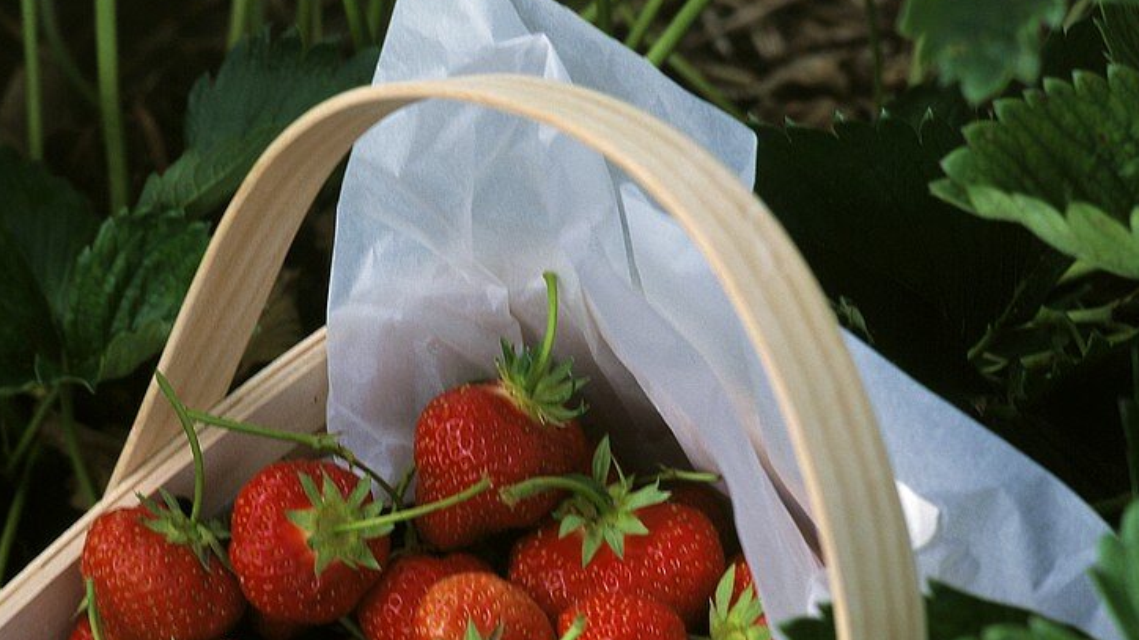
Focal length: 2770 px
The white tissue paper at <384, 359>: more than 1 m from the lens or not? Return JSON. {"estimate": false}
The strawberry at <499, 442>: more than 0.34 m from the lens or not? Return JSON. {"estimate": true}
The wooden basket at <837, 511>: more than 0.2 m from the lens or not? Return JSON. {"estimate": true}
